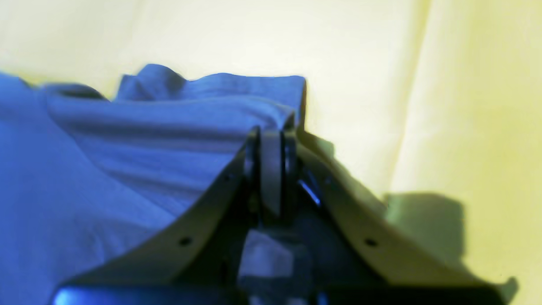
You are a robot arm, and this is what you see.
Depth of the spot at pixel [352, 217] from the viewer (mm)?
It's 67 millimetres away.

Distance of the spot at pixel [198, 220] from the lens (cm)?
Estimated at 6.6 centimetres.

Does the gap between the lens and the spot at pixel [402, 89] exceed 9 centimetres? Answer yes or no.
Yes

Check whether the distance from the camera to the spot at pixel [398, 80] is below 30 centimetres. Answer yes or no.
Yes

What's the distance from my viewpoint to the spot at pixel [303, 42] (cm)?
The camera is 19.4 centimetres from the spot at pixel [303, 42].

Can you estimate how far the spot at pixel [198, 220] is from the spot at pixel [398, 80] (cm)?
I'd say 16.9 centimetres.

